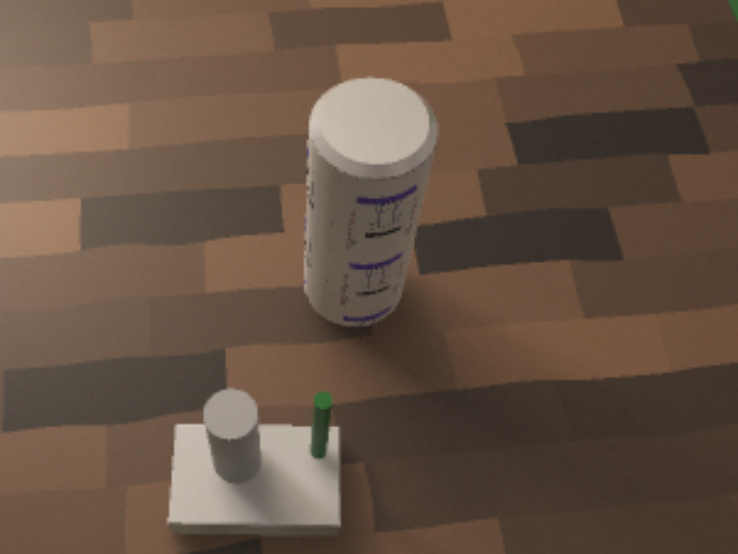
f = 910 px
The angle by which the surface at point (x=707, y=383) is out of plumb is 90°.
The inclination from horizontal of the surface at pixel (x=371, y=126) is 0°.
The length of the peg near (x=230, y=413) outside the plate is 2 inches.
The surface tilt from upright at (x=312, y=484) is 90°.
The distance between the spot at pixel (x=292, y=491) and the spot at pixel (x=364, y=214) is 5 inches.
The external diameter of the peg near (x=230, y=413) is 1 inch.
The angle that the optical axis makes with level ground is 58°.
